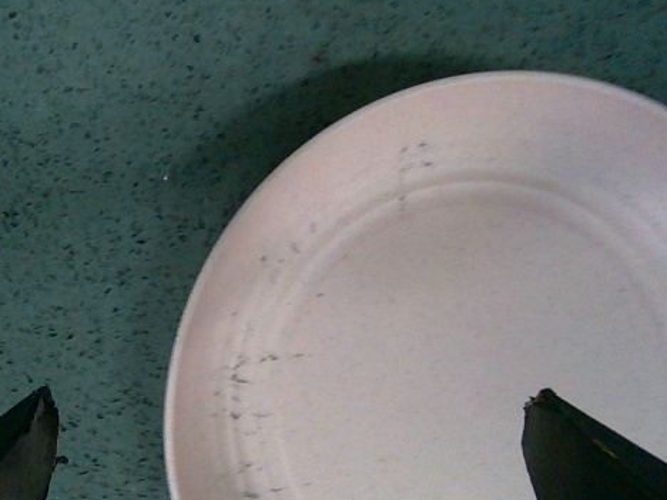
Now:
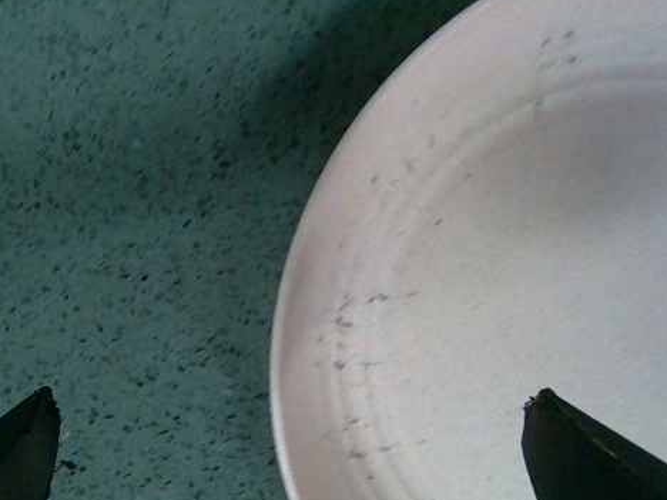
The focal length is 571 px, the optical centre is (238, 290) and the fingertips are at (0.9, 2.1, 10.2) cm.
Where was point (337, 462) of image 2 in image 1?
out of view
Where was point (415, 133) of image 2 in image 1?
[298, 220]
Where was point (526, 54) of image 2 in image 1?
[389, 159]
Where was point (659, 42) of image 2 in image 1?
[496, 152]
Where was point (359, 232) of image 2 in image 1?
[251, 303]
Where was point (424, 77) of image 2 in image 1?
[303, 175]
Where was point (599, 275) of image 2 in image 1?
[455, 342]
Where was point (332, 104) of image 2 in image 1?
[233, 193]
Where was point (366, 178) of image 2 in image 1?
[257, 257]
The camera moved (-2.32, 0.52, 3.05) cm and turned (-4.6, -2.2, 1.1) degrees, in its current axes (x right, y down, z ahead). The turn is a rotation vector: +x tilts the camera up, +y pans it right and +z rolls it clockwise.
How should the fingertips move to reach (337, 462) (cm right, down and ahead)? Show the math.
In image 1: out of view, so can't triangulate
Estimated depth ≈ 17.1 cm
Right of the camera = (x - centre x) · depth / focal length = (337 - 238) · 17.1 / 571 = 3.0 cm
Down from the camera = (y - centre y) · depth / focal length = (462 - 290) · 17.1 / 571 = 5.2 cm
From the fingertips = (right, down, depth) - fingertips = (3.0, 5.2, 17.1) - (0.9, 2.1, 10.2) = (2.1, 3.1, 6.9) cm
Would the fingertips close on that exact spot? no
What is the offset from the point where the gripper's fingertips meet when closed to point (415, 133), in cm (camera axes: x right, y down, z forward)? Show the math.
In image 1: (298, 220)
Lens distortion: small
Without the rotation = (298, 220) rotated by (4.6, 2.2, -1.1) degrees = (319, 171)
Disparity in x = 319 - 415 = -96 px
Pixels from centre = 319 - 238 = 81 px
Depth = (focal length · move right - pixels from centre · move ahead) / disparity = (571 · (-2.32) - 81 · 3.05) / (-96) = (-1324.72 - 247.05) / (-96) = -1571.77 / (-96) = 16.4 cm
Right of the camera = (x - centre x) · depth / focal length = (415 - 238) · 16.4 / 571 = 5.1 cm
Down from the camera = (y - centre y) · depth / focal length = (133 - 290) · 16.4 / 571 = -4.5 cm
From the fingertips = (right, down, depth) - fingertips = (5.1, -4.5, 16.4) - (0.9, 2.1, 10.2) = (4.2, -6.6, 6.2) cm
Would the fingertips close on that exact spot? no
